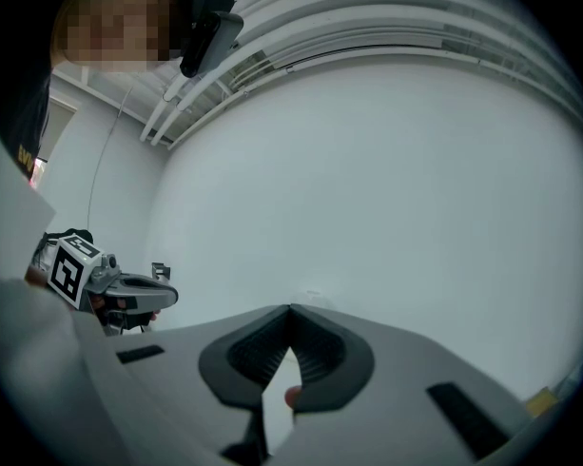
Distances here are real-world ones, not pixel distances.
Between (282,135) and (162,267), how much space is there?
1131 mm

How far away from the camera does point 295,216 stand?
1.588 feet

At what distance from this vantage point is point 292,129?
58.4 cm

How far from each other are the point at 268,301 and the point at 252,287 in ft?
0.278

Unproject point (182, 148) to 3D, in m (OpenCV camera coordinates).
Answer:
(-1.281, -0.991, 1.301)

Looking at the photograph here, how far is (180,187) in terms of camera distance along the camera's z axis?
3.292ft

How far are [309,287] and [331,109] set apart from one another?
0.738 m

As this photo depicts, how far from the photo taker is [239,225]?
58.9 centimetres

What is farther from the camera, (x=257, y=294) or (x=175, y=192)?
(x=175, y=192)

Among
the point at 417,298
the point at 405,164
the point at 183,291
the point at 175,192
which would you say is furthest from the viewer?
the point at 175,192

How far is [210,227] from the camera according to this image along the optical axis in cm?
68.0

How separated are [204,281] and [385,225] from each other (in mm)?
780

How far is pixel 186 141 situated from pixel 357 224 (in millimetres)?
1986

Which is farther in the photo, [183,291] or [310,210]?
[183,291]

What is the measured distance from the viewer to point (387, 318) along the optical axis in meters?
0.307

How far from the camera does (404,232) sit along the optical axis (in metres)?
0.332

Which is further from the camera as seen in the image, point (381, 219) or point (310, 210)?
point (310, 210)

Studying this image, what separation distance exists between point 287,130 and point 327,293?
0.700m

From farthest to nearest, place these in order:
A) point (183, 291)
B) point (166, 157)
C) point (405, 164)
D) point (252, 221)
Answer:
1. point (166, 157)
2. point (183, 291)
3. point (252, 221)
4. point (405, 164)

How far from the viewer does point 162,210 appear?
3.703ft

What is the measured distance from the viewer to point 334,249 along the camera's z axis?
0.408 metres

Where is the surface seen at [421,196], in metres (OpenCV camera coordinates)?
(0.376, -0.106, 0.324)

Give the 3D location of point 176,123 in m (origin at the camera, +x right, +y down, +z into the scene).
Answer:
(-1.576, -1.512, 1.360)
